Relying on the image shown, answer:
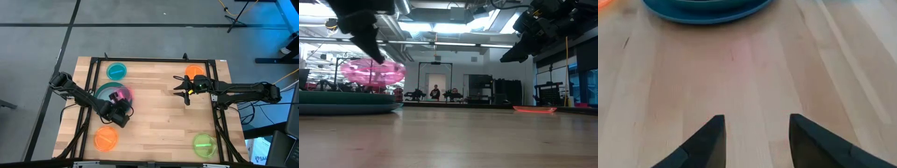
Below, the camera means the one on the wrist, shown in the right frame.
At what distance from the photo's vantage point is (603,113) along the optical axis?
0.30 m

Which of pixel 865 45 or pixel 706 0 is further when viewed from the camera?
pixel 706 0

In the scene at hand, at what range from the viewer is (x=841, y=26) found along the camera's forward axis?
1.313 feet

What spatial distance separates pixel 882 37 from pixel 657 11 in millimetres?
356

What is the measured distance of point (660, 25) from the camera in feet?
1.35

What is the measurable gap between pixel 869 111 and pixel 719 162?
0.844ft

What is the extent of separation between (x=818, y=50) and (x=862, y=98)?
0.09 metres

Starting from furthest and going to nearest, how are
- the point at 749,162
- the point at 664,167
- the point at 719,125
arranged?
the point at 749,162 > the point at 719,125 > the point at 664,167

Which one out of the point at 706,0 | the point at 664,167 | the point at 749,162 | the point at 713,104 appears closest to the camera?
the point at 664,167

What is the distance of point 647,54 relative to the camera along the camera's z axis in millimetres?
367

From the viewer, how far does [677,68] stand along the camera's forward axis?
1.133 feet

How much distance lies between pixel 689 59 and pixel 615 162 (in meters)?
0.17

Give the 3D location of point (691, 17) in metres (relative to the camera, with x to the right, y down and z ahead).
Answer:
(-0.091, -0.108, 0.398)

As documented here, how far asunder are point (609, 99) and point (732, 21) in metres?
0.22

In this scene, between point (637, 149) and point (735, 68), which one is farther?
point (735, 68)

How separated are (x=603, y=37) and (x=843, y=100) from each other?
37.5 cm

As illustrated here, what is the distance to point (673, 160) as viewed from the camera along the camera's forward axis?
0.07 m

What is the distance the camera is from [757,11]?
432mm

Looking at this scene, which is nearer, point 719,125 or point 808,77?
point 719,125

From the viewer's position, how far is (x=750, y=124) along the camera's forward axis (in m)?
0.29

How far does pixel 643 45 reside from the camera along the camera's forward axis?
37.9 cm

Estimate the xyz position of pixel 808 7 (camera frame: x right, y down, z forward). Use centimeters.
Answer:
(10.4, -13.2, 43.7)

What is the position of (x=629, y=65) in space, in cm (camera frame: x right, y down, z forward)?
(-17.3, -2.7, 35.2)
